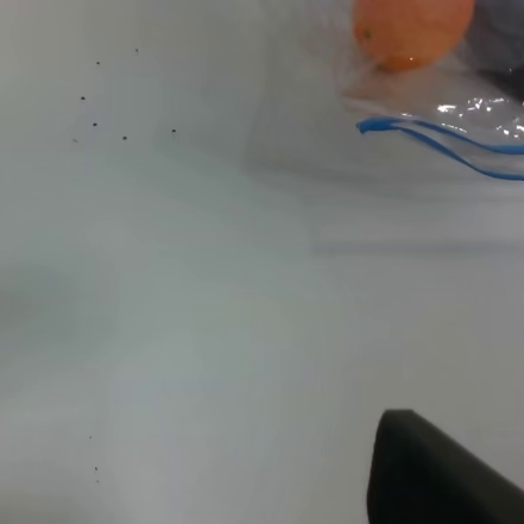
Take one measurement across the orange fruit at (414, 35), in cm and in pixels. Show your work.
Real size: about 7.4 cm
Opposite edges: (354, 35), (463, 35)
Size in the image = 463 - 354 = 109 px
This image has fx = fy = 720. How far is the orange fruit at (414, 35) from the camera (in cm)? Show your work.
Depth = focal length * real size / size in the image = 720 * 7.4 / 109 = 48.9 cm
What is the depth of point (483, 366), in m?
0.433
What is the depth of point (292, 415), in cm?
41.7
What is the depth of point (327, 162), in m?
0.478
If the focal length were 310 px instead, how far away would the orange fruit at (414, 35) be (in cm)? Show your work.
Depth = focal length * real size / size in the image = 310 * 7.4 / 109 = 21.0 cm
